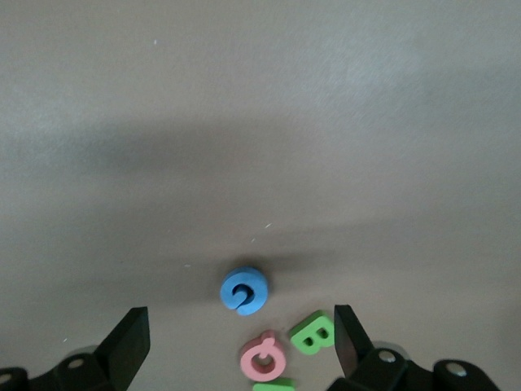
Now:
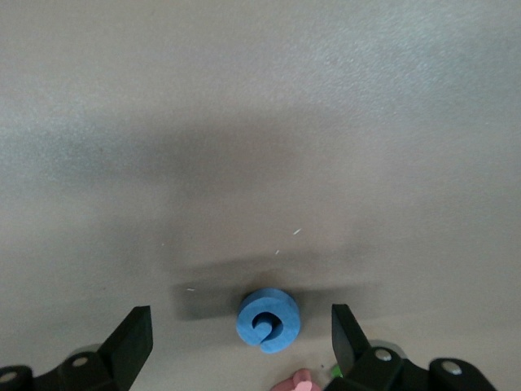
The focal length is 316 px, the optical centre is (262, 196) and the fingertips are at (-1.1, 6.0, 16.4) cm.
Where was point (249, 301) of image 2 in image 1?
[231, 275]
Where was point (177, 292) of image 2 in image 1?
[176, 267]
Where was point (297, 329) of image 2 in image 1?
[265, 298]
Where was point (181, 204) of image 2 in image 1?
[181, 198]
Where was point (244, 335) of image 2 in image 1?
[226, 300]
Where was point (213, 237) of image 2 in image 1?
[205, 225]
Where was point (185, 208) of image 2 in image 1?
[184, 202]
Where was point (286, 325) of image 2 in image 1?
[257, 294]
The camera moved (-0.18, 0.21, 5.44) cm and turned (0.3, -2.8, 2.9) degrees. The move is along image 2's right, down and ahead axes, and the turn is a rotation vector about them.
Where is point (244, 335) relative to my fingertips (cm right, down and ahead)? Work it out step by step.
Same point in image 1: (226, 300)
Lens distortion: small
With the camera's turn undone = (226, 300) rotated by (-0.3, 2.8, -2.9) degrees = (247, 303)
Shift in y = 303 - 335 = -32 px
Pixels from centre = 303 - 196 = 107 px
Depth = (focal length * move down - pixels from centre * move ahead) / shift = (316 * 0.21 - 107 * 5.44) / (-32) = (66.36 - 582.08) / (-32) = -515.72 / (-32) = 16.1 cm
Right of the camera = (x - centre x) * depth / focal length = (244 - 262) * 16.1 / 316 = -0.9 cm
Down from the camera = (y - centre y) * depth / focal length = (335 - 196) * 16.1 / 316 = 7.1 cm
Offset = (right, down, depth) - fingertips = (-0.9, 7.1, 16.1) - (-1.1, 6.0, 16.4) = (0.2, 1.1, -0.3) cm
Between the fingers? maybe
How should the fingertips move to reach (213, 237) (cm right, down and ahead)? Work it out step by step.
Same point in image 1: (205, 225)
Lens distortion: small
With the camera's turn undone = (205, 225) rotated by (-0.3, 2.8, -2.9) degrees = (222, 229)
Shift in x = 222 - 213 = 9 px, too small to triangulate
Estimated depth: about 15.3 cm
Right of the camera = (x - centre x) * depth / focal length = (213 - 262) * 15.3 / 316 = -2.4 cm
Down from the camera = (y - centre y) * depth / focal length = (237 - 196) * 15.3 / 316 = 2.0 cm
Offset = (right, down, depth) - fingertips = (-2.4, 2.0, 15.3) - (-1.1, 6.0, 16.4) = (-1.3, -4.0, -1.1) cm
Between the fingers? no
